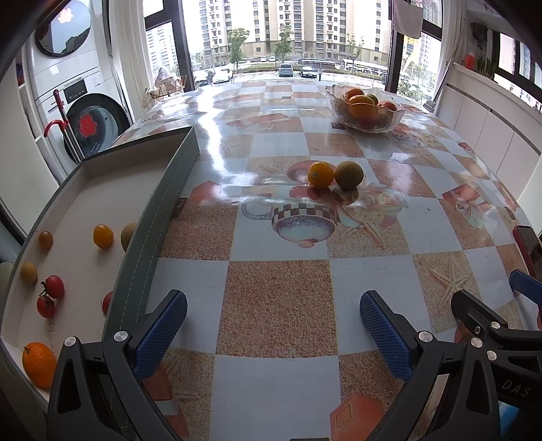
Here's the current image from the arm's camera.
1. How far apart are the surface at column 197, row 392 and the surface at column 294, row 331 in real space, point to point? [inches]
2.6 in.
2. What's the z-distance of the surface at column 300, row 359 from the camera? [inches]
3.7 in.
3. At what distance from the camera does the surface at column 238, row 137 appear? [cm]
25.4 cm.
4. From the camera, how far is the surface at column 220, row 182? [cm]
19.2 cm.
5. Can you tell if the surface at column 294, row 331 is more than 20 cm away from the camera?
No.
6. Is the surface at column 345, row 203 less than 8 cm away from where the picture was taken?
No.
